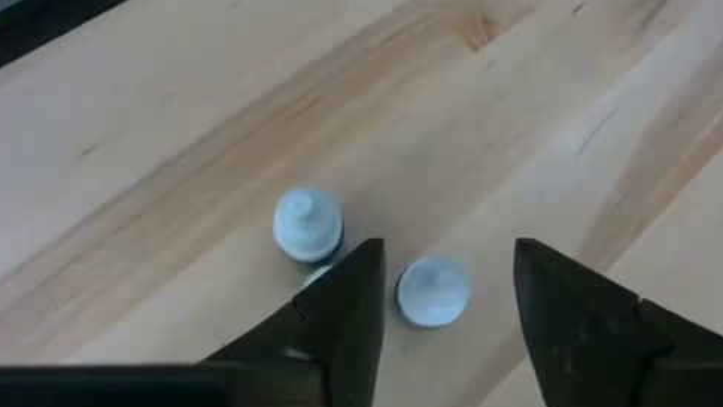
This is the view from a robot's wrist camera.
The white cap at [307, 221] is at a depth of 11.5 cm.
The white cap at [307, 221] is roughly 1.7 cm across.
